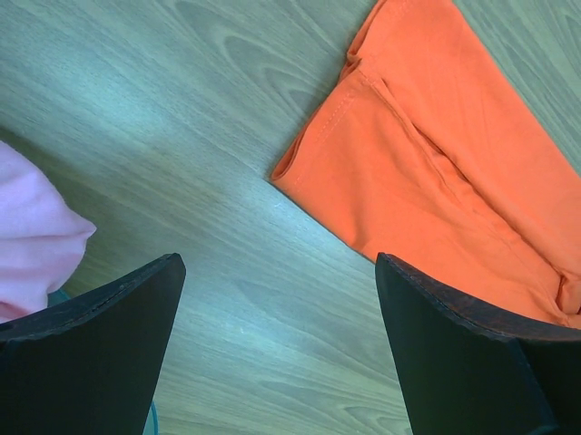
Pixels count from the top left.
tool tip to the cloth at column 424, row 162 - 8.8 inches
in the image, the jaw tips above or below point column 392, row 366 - above
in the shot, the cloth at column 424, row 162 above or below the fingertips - above
